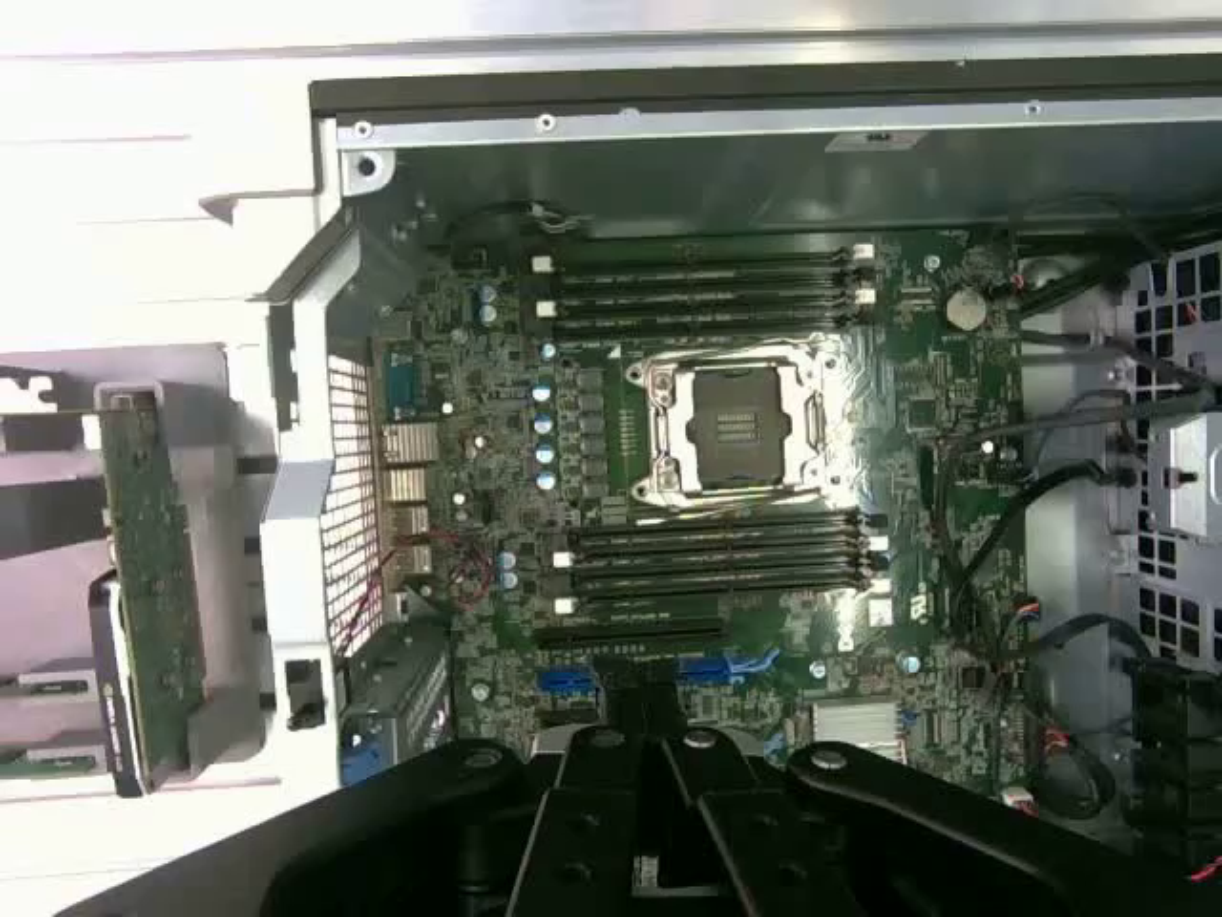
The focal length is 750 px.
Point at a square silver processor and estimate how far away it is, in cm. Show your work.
Location: (739, 415)
Edge pixels: (650, 432), (846, 415)
Apparent size = sqrt((846 - 650)^2 + (432 - 415)^2) = 197 px
Physical size: about 9.6 cm
Distance from the camera = focal length * physical size / apparent size = 750 * 9.6 / 197 = 36.5 cm
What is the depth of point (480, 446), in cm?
35.1
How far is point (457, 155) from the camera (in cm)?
21.7
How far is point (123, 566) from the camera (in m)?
0.29
